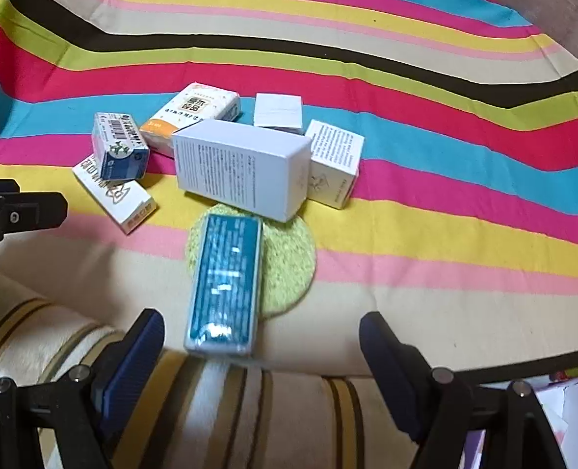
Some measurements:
The depth of the point at column 456, row 29 is 0.37 m.
By my estimate, the point at column 305, row 399 is 0.12 m from the camera.
By my estimate, the point at column 344, row 103 is 0.28 m from the camera.
The camera's distance to the point at column 333, row 309 comes out to 0.18 m.
Between the point at column 393, row 40 and the point at column 460, row 108, the one lying at greater depth is the point at column 393, row 40.
From where the picture was taken, the point at column 351, row 77 is about 0.31 m away.
